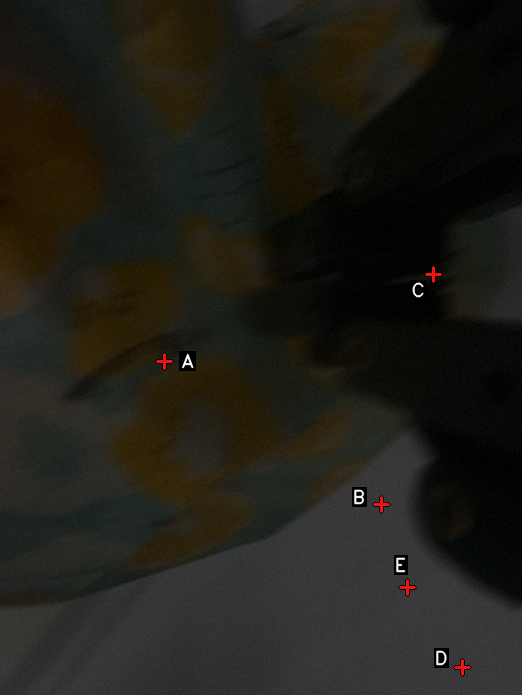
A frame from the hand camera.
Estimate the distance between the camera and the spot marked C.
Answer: roughly 9.0 cm
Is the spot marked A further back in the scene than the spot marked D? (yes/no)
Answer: no
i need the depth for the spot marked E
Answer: roughly 20.7 cm
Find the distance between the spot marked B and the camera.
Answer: roughly 21.3 cm
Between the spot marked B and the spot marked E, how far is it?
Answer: roughly 3.6 cm
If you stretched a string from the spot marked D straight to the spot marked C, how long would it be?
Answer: roughly 18.5 cm
